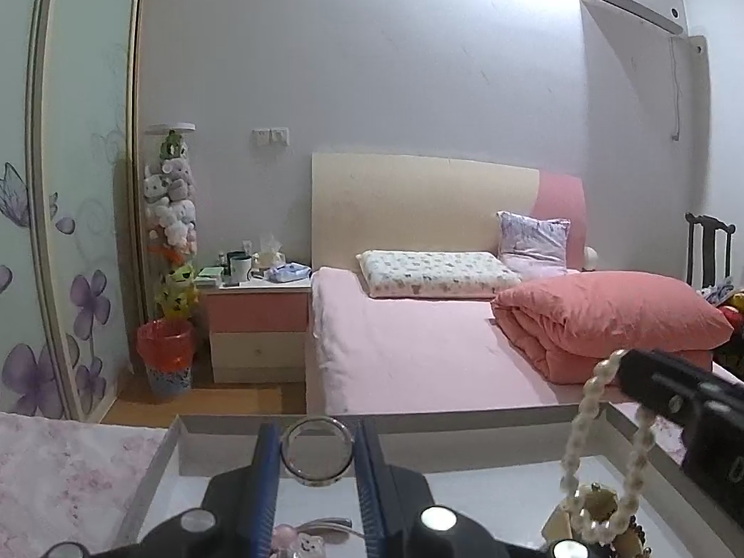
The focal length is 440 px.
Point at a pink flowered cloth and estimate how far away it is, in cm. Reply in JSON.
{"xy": [11, 484], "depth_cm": 23.5}
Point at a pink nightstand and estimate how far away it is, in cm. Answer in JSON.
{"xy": [257, 320], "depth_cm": 184.5}
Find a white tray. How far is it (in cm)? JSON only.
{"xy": [491, 465], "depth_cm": 27.3}
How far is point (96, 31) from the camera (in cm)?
132.5
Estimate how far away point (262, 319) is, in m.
1.842
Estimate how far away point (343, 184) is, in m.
1.958
